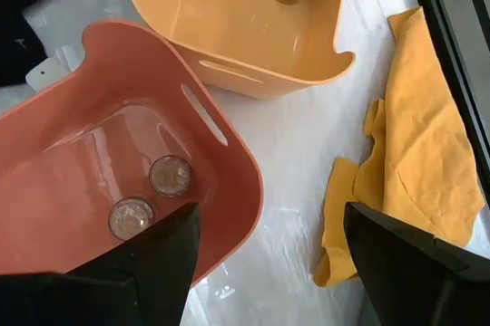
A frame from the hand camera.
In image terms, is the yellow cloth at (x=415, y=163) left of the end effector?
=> No
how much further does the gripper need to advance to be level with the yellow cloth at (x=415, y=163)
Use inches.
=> 8.6
